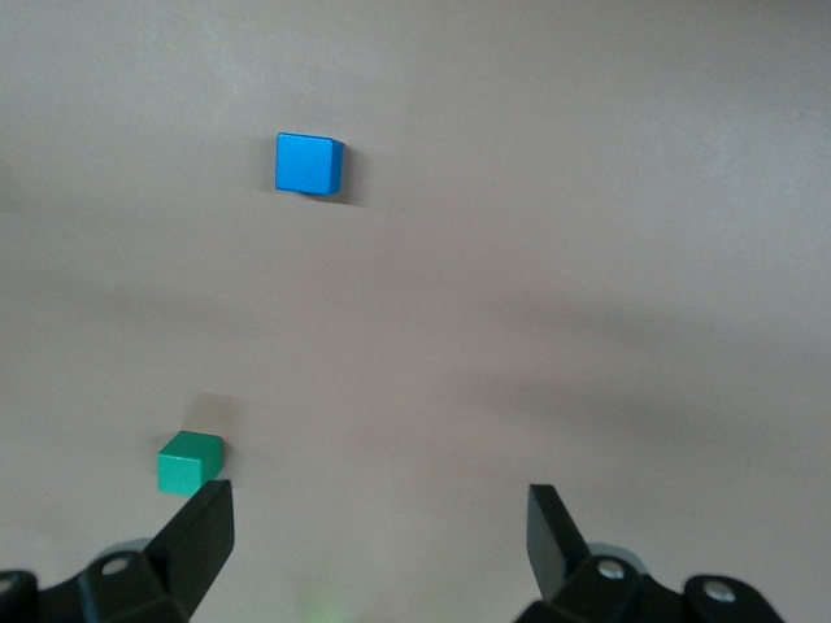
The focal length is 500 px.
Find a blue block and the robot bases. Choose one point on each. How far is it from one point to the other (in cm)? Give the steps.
Blue block: at (308, 165), depth ≈ 44.0 cm
Robot bases: at (195, 545), depth ≈ 12.5 cm
Offset across the image ≈ 19.3 cm
Depth offset = 44.0 − 12.5 = 31.5 cm
Straight-line distance = √(offset across the image² + depth offset²) = √(19.3² + 31.5²) = 36.9 cm
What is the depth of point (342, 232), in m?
0.505
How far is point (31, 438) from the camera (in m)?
0.587
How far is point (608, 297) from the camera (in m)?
0.512
